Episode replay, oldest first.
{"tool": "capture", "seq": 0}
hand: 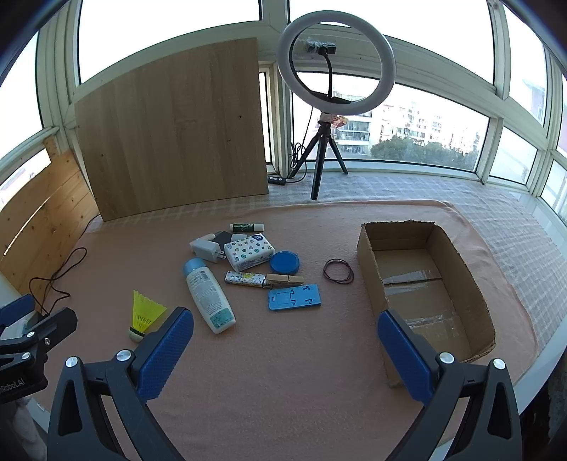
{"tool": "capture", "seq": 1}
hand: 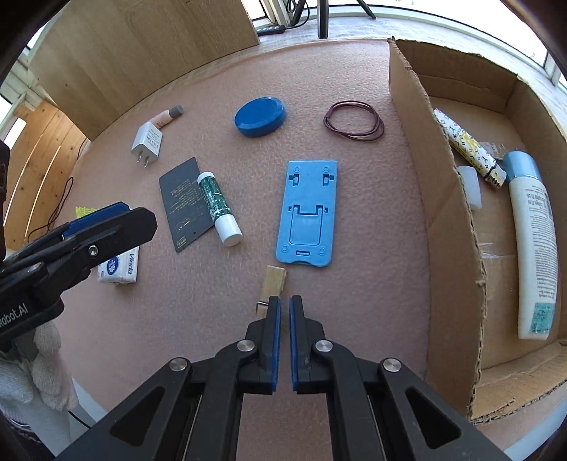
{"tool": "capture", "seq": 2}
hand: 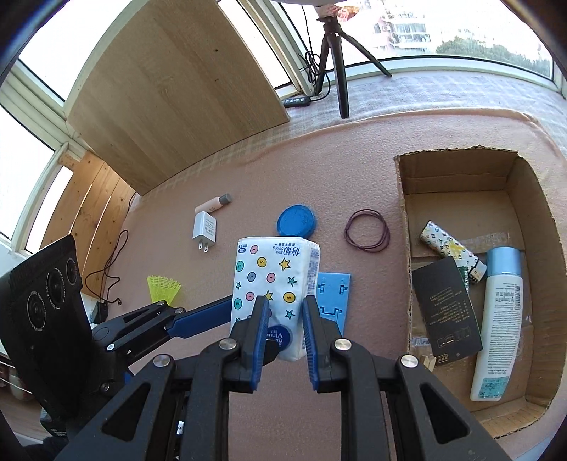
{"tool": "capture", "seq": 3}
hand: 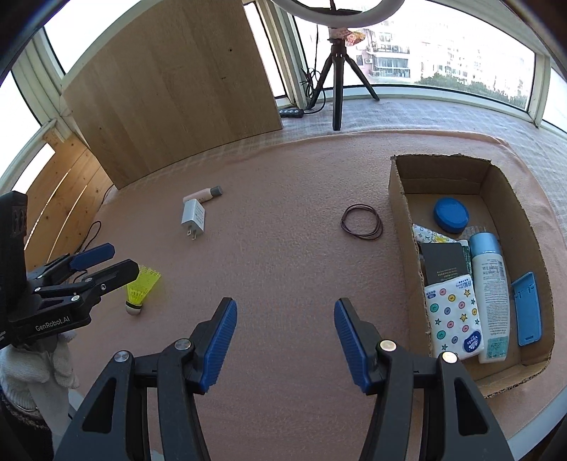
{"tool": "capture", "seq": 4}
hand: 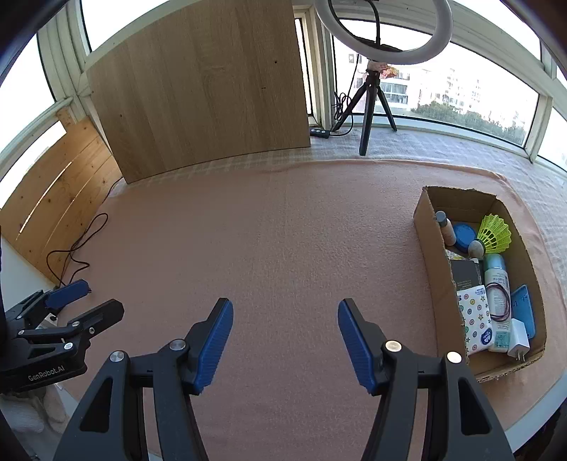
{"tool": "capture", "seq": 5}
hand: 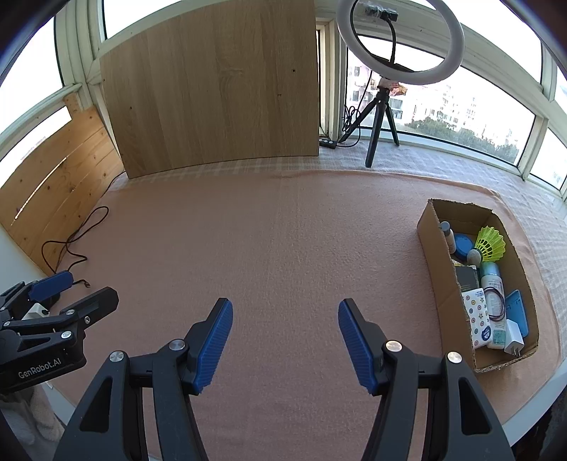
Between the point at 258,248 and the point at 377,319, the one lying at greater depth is the point at 258,248.
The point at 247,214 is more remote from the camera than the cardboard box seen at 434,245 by 4.4 in.
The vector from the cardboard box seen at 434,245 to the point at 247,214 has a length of 11.8 in.
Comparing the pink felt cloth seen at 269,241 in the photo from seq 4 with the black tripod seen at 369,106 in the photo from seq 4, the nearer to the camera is the pink felt cloth.
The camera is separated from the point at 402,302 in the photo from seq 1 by 4.6 in.
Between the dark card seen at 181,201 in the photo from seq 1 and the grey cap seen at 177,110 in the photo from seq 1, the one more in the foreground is the dark card.
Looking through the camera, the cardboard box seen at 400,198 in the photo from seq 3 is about 7.7 in away.
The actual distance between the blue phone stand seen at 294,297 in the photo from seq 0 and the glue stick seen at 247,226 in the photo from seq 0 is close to 7.3 in.
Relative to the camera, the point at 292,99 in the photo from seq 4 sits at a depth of 14.9 in.
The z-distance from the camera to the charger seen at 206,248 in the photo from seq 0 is 14.6 in.
